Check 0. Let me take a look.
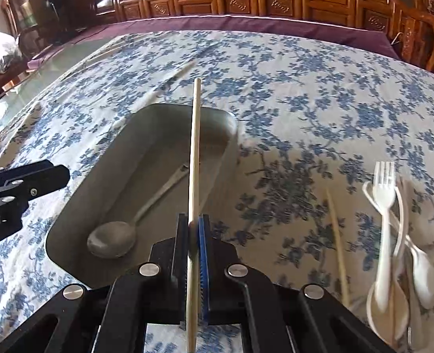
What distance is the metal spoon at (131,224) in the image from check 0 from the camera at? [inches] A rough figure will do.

9 in.

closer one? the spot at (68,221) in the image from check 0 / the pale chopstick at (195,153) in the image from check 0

The pale chopstick at (195,153) in the image from check 0.

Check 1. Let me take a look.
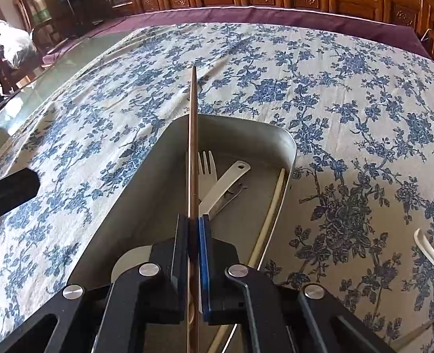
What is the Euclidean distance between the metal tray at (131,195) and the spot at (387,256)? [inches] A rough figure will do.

9 in.

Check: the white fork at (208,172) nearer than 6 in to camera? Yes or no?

No.

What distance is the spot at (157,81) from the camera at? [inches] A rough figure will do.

16 in.

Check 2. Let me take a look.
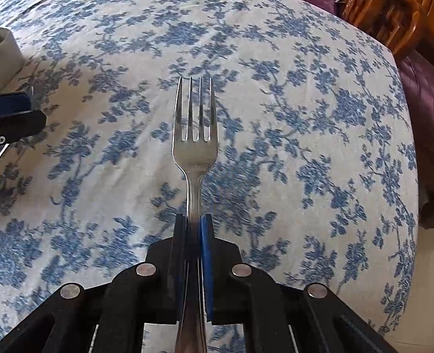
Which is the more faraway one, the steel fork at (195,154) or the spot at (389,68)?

The spot at (389,68).

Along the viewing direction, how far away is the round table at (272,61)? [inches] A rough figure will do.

11 in.

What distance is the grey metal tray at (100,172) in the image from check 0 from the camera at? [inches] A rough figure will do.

9 in.

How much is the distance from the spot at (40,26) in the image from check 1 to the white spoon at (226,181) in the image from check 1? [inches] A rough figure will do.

69 in.

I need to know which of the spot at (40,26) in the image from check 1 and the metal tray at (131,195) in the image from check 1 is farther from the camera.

The spot at (40,26) in the image from check 1.

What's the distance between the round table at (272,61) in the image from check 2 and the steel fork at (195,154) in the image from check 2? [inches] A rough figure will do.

8 in.

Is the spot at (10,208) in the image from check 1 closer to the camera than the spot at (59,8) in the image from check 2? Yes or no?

Yes.

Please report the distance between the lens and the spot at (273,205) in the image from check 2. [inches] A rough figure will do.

8 in.

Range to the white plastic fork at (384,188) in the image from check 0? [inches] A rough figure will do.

8 in.

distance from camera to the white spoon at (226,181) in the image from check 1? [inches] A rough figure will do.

9 in.

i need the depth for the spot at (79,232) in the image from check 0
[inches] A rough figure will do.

8 in.

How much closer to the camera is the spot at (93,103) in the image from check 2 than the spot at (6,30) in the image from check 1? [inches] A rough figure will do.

33 in.

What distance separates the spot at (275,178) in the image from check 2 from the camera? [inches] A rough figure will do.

8 in.

